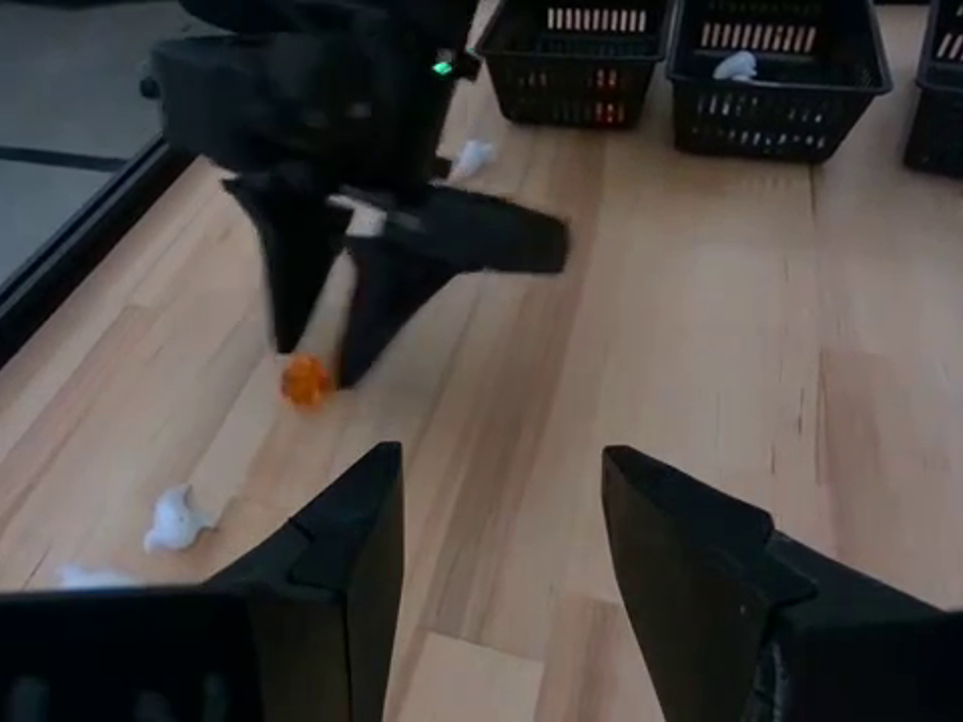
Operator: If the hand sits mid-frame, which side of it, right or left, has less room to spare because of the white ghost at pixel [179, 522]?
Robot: left
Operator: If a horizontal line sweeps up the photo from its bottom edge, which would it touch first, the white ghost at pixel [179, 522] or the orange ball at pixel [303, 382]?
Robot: the white ghost
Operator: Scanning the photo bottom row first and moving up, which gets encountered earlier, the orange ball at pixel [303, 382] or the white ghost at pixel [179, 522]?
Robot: the white ghost
